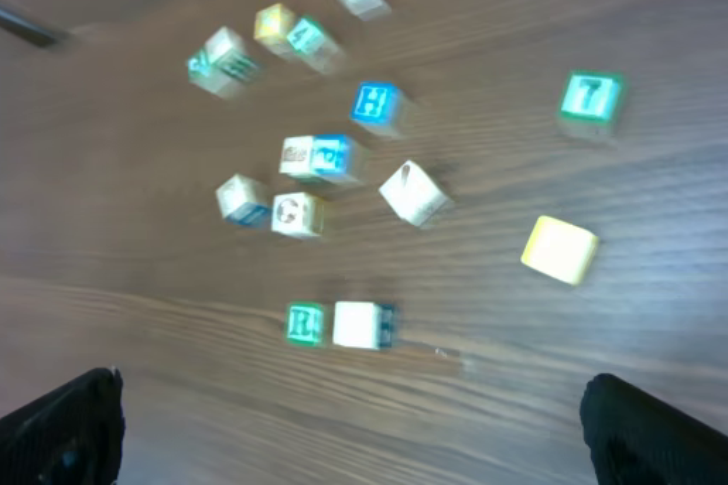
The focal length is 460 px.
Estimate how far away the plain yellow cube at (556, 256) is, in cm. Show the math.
Actual size ≈ 3.0 cm
Endpoints: (548, 275), (571, 224)
Size in pixels = √((571 − 548)² + (275 − 224)²) = 56 px
Depth = focal length × actual size / size in pixels = 460 × 3.0 / 56 = 24.6 cm
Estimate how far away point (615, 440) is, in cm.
8.6
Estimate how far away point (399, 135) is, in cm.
35.6
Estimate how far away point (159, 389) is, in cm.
43.8
